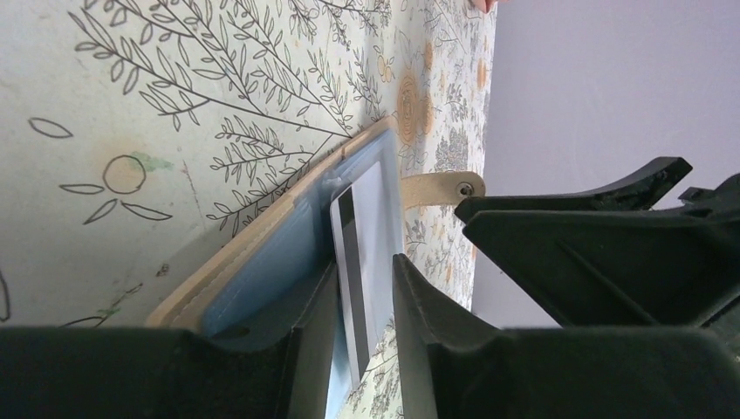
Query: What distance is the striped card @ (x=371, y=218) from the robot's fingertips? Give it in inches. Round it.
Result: 1 in.
